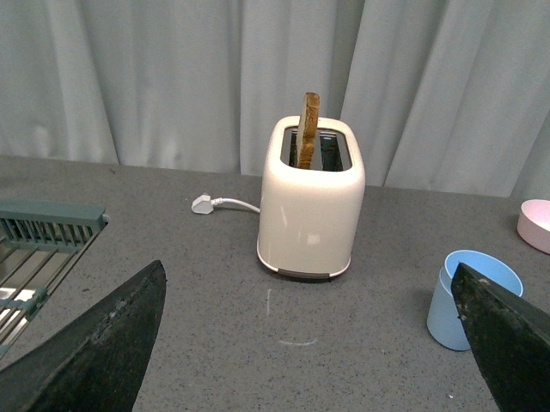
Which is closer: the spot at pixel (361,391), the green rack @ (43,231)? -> the spot at pixel (361,391)
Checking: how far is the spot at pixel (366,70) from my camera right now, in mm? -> 578 millimeters
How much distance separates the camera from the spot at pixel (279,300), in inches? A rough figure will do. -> 18 inches
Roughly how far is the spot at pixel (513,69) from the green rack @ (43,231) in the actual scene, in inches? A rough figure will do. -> 34 inches
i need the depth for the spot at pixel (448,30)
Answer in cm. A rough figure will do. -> 53 centimeters
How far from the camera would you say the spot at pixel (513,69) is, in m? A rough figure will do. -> 0.58 meters
